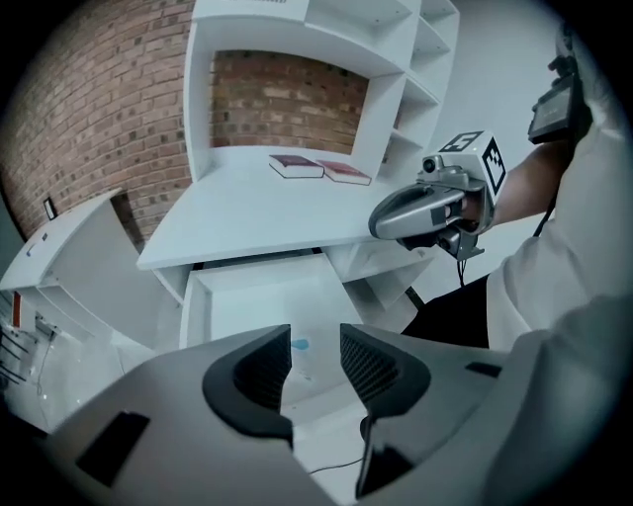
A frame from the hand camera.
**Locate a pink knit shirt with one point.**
This photo doesn't show any pink knit shirt.

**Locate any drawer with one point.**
(191, 308)

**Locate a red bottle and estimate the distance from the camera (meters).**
I don't see a red bottle.

